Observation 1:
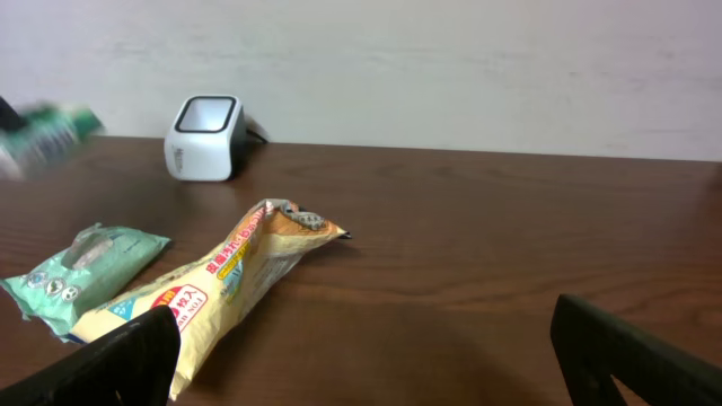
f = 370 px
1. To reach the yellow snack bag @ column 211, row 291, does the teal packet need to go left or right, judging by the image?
Right
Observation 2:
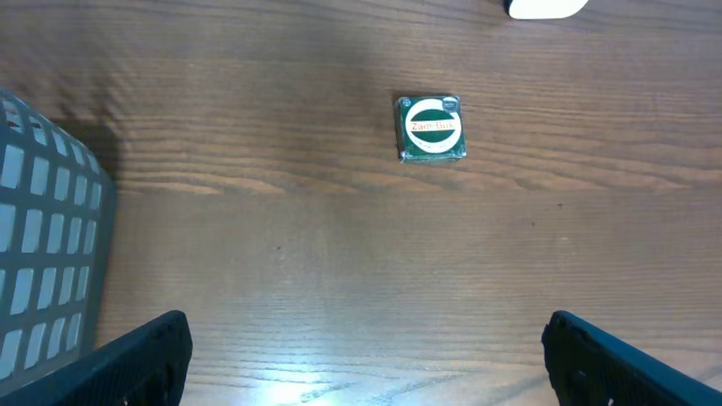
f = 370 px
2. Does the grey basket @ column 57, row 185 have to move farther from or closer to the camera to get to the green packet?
Farther
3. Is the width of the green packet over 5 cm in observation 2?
Yep
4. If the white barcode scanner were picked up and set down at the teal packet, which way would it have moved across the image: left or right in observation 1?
Left
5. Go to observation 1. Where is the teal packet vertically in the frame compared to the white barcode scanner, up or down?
Down
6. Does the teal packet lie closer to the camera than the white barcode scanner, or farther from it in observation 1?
Closer
